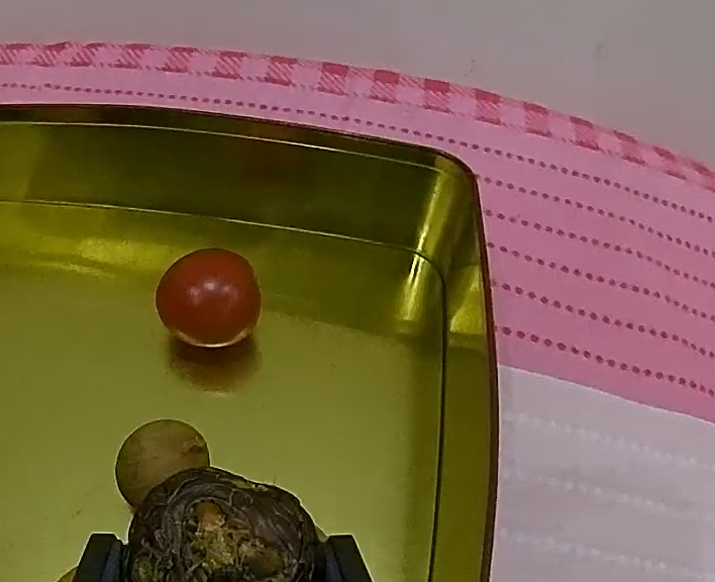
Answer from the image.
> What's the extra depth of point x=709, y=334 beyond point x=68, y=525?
About 86 millimetres.
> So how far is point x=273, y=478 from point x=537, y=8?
About 243 millimetres.
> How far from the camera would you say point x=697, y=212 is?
About 278 millimetres.
